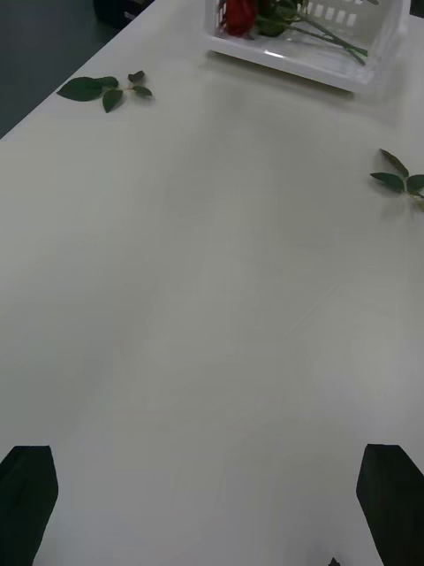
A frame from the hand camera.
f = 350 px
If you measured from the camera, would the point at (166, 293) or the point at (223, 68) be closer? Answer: the point at (166, 293)
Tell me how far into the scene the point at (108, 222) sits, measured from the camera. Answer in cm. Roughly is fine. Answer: ~47 cm
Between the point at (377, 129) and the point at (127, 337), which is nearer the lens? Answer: the point at (127, 337)
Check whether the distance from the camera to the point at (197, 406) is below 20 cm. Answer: no
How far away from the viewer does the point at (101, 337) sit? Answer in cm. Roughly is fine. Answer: ~39 cm
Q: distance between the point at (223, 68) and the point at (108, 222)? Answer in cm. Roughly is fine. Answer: ~43 cm
